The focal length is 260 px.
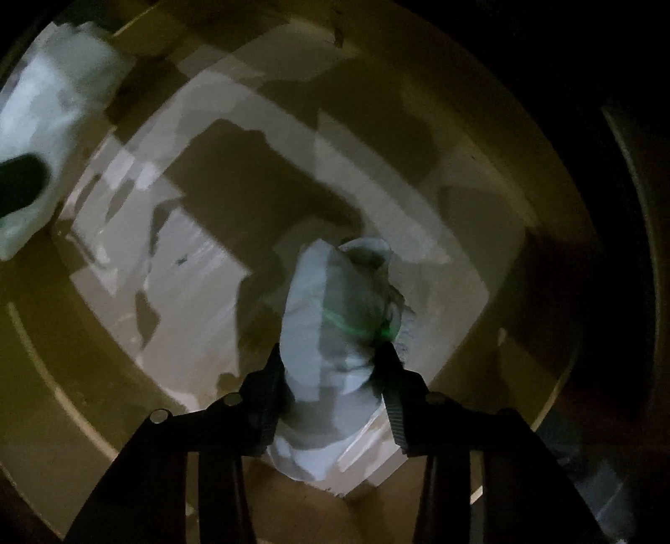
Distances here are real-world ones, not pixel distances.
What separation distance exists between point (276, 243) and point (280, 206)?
0.03 m

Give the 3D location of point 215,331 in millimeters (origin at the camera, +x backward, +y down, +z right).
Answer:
(-161, 32, -81)

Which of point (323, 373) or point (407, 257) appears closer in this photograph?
point (323, 373)

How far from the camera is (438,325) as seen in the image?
187 mm

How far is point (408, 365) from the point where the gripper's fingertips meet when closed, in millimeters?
82

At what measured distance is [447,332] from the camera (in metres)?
0.19

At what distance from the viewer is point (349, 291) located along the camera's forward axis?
4.04 inches

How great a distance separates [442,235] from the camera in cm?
18.5

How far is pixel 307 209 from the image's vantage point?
0.550 feet

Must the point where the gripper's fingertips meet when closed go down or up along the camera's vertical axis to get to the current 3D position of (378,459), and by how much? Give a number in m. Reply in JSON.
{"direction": "down", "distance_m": 0.117}

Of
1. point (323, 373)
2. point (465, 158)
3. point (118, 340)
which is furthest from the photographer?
point (465, 158)

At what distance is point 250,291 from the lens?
0.538 feet

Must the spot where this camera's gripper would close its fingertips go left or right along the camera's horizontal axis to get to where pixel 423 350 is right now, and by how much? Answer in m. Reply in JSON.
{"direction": "right", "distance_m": 0.068}

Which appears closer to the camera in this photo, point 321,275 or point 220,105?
point 321,275

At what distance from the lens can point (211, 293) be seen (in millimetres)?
160

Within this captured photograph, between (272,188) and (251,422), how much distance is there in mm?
145

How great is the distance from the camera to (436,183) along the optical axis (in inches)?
7.17

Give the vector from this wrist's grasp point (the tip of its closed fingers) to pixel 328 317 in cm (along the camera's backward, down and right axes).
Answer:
(3.0, -2.3, -0.3)

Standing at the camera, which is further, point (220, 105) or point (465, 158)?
point (465, 158)

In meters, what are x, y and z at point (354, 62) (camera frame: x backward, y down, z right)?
(-0.166, -0.198, 0.019)

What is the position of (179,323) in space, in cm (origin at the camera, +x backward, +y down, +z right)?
(-15.6, 2.8, -10.8)

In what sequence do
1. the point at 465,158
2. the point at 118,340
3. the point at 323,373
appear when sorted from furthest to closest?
the point at 465,158 → the point at 118,340 → the point at 323,373

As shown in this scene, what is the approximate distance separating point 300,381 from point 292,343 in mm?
16

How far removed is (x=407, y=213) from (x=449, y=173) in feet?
0.19

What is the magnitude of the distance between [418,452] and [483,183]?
8.63 inches

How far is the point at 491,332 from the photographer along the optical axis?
19.6cm
